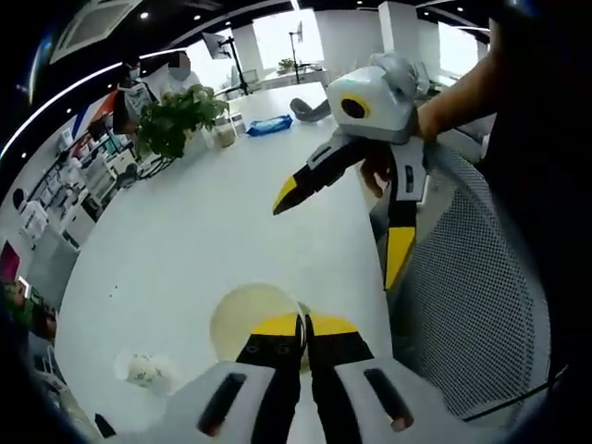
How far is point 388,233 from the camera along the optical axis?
0.146m

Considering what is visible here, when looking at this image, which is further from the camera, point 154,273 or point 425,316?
point 154,273

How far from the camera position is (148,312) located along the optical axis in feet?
0.867

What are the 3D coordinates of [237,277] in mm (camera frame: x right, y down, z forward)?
(-103, 92, 298)

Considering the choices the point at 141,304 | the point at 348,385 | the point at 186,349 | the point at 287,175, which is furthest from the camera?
the point at 287,175

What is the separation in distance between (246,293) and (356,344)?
0.080m

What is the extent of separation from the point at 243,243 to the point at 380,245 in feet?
0.793

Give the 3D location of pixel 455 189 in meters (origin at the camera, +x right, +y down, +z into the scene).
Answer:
(0.202, -0.042, 0.193)

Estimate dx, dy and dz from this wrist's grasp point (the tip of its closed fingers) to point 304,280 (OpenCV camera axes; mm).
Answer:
(9, 36, 155)

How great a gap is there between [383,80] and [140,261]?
1.869ft

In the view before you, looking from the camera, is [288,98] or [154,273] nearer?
[154,273]

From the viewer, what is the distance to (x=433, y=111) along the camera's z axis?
17.8cm

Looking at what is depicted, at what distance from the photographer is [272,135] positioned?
26.15 inches

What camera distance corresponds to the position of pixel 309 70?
101.90 inches

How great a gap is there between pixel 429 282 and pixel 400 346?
0.095m

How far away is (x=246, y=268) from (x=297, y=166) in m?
0.296

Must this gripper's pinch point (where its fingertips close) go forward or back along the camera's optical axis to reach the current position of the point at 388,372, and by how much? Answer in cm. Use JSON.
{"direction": "back", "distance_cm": 7.8}

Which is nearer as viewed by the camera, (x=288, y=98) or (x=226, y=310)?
(x=226, y=310)

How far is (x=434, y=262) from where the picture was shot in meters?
0.214

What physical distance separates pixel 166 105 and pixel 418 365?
935 mm

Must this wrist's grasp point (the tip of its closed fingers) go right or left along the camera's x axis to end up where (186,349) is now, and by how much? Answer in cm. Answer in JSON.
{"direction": "left", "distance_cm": 17.6}

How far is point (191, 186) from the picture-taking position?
53.0 cm

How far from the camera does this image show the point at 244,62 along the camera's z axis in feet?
12.405

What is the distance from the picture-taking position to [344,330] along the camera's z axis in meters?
0.085

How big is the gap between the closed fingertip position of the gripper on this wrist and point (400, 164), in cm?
14.0

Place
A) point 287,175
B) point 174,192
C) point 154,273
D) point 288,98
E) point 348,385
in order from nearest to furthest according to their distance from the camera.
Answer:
point 348,385
point 154,273
point 287,175
point 174,192
point 288,98

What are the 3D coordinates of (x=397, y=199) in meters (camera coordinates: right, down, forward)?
(0.080, -0.018, 0.147)
